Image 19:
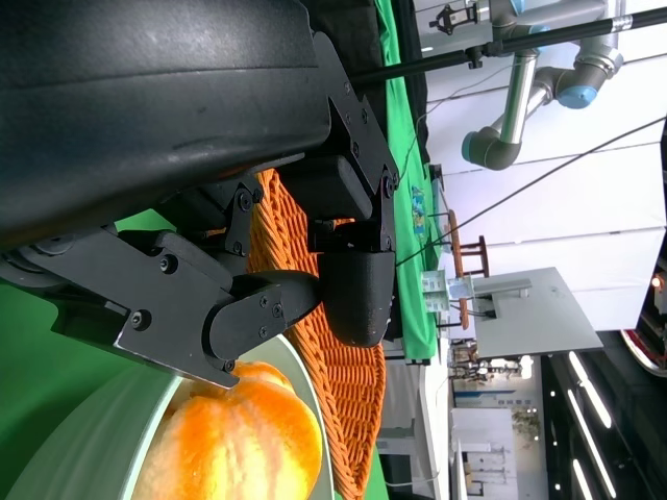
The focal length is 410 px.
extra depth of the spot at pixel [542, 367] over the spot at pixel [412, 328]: 3.72 m
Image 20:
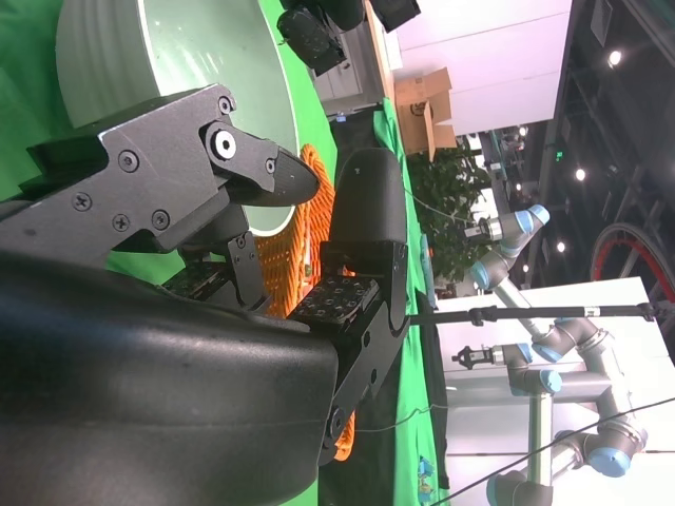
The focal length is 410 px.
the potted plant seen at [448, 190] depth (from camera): 4.50 m
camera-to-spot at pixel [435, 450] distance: 1.06 m
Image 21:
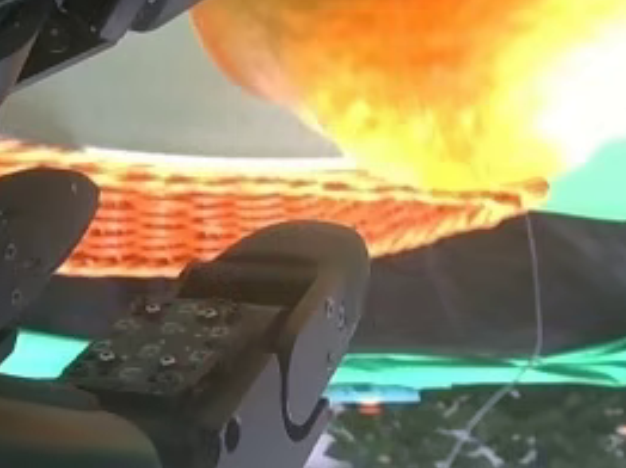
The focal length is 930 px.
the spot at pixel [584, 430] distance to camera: 4.41 m
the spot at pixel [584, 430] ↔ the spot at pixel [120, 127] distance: 4.48 m
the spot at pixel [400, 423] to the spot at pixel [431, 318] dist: 3.54 m
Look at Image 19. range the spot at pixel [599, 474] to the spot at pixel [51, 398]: 5.49 m
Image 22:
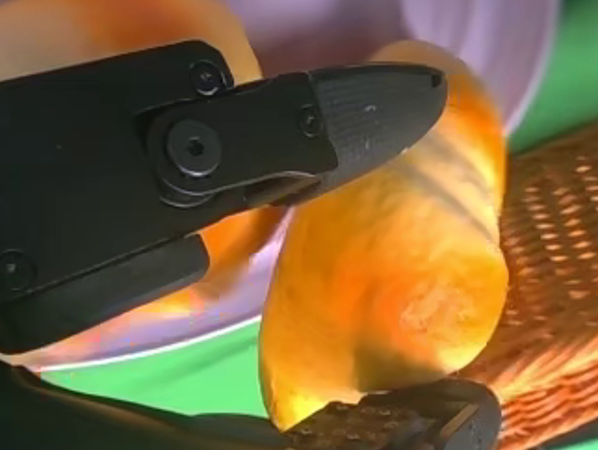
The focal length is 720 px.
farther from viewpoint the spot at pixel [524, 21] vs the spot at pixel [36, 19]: the spot at pixel [524, 21]
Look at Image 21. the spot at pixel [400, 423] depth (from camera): 4.44 m
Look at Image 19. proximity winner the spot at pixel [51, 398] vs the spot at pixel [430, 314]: the spot at pixel [51, 398]
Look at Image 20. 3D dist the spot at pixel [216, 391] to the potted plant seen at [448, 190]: 4.64 m
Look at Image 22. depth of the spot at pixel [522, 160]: 0.27 m
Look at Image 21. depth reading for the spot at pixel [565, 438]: 4.40 m
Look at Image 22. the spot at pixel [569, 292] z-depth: 0.23 m
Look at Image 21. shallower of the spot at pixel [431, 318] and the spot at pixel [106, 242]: the spot at pixel [106, 242]
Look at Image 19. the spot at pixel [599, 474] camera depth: 4.26 m
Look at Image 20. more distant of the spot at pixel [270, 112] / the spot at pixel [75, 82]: the spot at pixel [270, 112]
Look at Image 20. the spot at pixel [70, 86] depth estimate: 0.22 m
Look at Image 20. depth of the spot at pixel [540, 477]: 1.25 m
